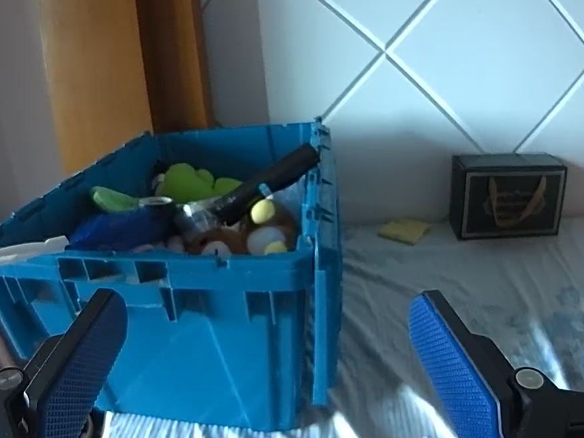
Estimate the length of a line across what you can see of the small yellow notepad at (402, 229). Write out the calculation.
Physical span ≈ 10.8 cm
Endpoints: (382, 225), (424, 235)
Span in the image = sqrt((424 - 382)^2 + (235 - 225)^2) = 43 px
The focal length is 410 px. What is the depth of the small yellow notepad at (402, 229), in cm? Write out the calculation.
Depth = focal length * physical span / span in the image = 410 * 10.8 / 43 = 103.0 cm
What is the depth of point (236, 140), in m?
0.893
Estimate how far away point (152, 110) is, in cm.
92.2
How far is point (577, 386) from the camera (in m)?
0.419
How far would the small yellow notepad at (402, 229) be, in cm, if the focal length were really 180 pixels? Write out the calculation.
Depth = focal length * physical span / span in the image = 180 * 10.8 / 43 = 45.2 cm
